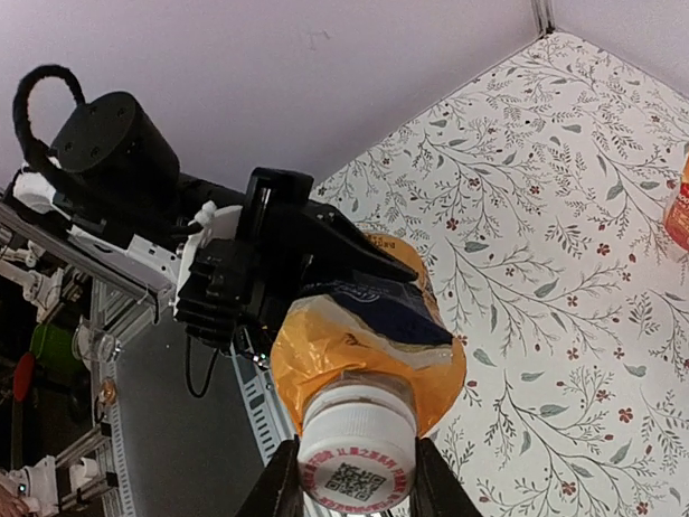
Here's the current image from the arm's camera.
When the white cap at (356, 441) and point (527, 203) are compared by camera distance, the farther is point (527, 203).
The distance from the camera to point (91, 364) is 77.4 cm.
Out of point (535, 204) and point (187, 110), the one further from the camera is point (187, 110).
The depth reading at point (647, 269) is 34.9 cm.
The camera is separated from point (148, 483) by 53.3 cm.
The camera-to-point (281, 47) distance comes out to 52.5 cm.
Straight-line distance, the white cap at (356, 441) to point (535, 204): 47.1 cm.
